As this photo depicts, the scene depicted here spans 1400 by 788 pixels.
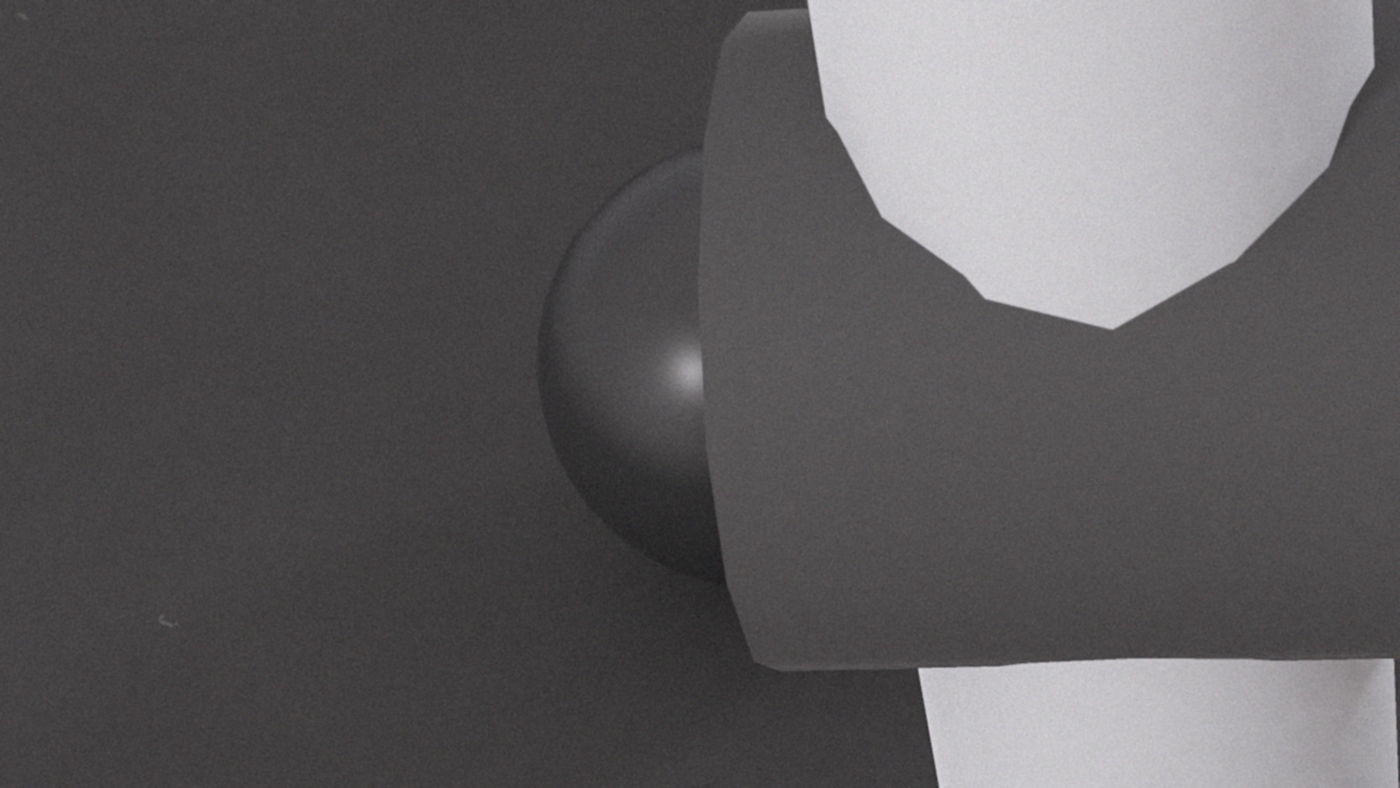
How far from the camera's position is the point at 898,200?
11.11 inches

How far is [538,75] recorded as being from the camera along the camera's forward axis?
618mm

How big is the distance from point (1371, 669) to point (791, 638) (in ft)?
0.197

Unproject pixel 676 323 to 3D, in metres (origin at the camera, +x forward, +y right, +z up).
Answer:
(0.471, -0.003, 0.010)

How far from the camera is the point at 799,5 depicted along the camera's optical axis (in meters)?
0.620

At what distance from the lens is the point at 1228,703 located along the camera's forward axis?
31.0cm

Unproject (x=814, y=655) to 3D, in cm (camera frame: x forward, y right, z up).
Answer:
(30.3, 1.0, -2.3)

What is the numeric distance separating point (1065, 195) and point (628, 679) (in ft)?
0.800

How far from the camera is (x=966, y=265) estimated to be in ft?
0.921

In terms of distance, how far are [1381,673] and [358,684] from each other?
0.222 metres

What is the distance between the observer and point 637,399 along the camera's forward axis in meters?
0.474

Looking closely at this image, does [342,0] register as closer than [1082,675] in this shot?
No

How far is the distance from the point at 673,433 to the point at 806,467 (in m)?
0.187

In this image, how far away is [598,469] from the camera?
48.4cm

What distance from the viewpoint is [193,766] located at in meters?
0.507

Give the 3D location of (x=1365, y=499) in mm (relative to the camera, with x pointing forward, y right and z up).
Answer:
(280, 55, -9)

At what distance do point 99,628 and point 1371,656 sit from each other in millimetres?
276

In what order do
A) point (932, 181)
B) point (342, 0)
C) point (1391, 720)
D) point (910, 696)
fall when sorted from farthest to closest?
1. point (342, 0)
2. point (910, 696)
3. point (1391, 720)
4. point (932, 181)

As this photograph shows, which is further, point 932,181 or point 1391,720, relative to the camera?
point 1391,720

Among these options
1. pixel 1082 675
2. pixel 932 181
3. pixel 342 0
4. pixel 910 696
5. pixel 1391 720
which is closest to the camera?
pixel 932 181

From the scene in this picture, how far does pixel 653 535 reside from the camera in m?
0.487
